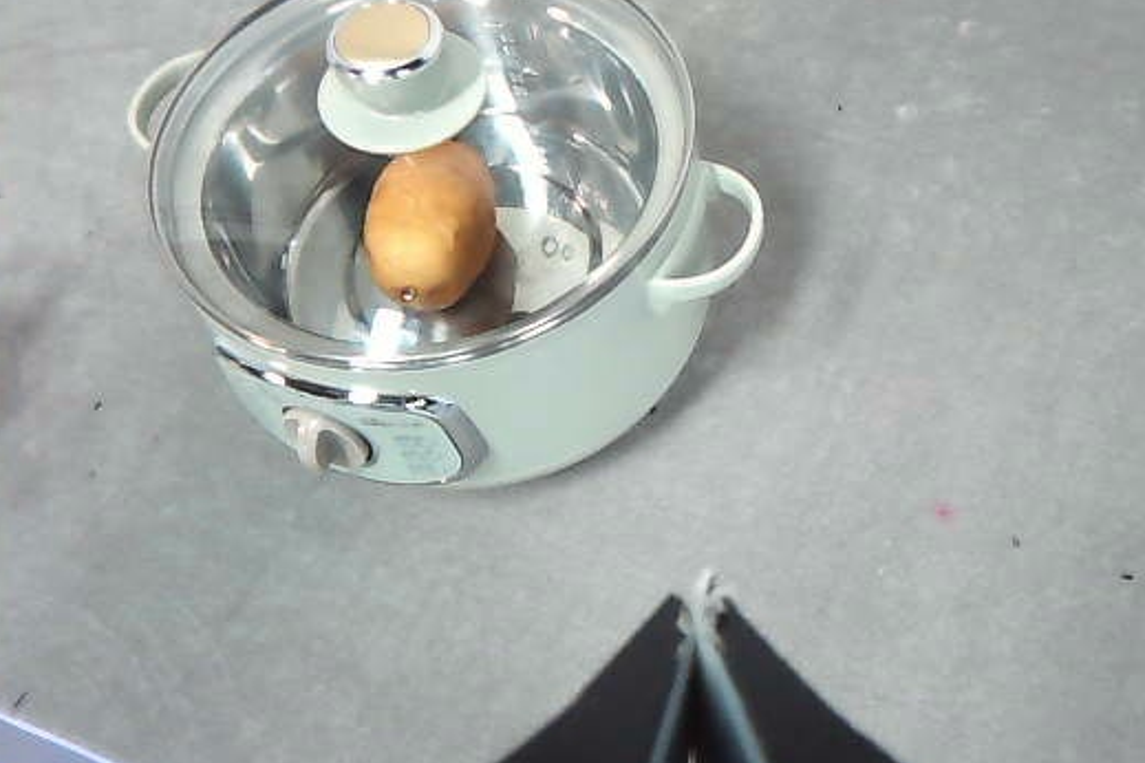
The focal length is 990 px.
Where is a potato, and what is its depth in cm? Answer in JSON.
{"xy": [429, 228], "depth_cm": 45.1}
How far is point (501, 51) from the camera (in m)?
0.488
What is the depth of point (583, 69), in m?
0.483
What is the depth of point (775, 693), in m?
0.101
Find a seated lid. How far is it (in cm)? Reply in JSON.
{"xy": [389, 93], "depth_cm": 41.2}
